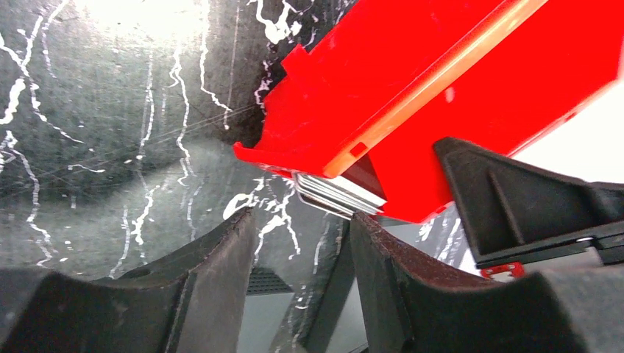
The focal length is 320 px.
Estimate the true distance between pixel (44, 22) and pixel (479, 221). That's roughly 218 millimetres.
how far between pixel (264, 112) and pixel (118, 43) Straight line: 82 millimetres.
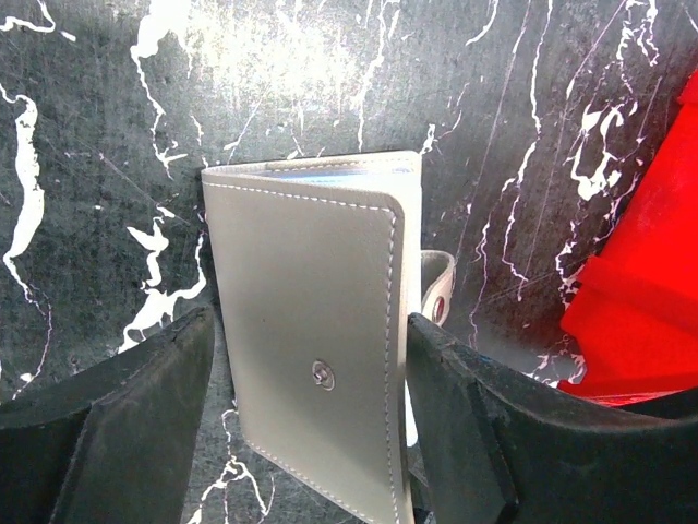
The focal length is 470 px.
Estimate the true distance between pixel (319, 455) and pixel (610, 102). That's roughly 189 millimetres.
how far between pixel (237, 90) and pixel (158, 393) Straight line: 98 millimetres.
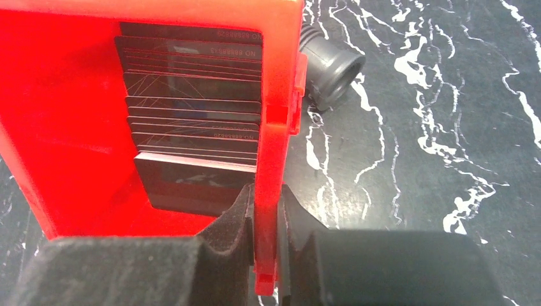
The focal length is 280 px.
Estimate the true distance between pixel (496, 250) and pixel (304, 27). That's roughly 230 millimetres.
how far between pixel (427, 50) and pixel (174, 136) Straight line: 251 millimetres.
